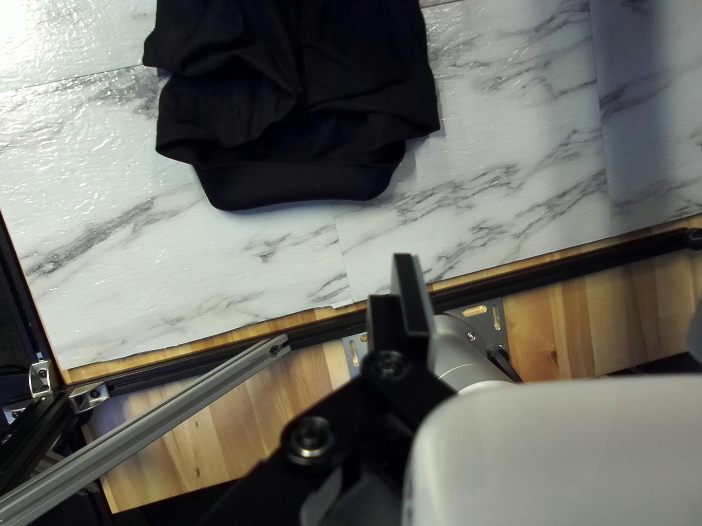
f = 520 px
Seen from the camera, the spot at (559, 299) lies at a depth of 598 mm.
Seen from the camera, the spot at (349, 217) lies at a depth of 537 mm.
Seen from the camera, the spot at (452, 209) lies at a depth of 553 mm.
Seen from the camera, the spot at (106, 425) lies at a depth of 541 mm.
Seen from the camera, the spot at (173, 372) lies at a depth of 532 mm.
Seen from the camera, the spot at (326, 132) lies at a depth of 502 mm.
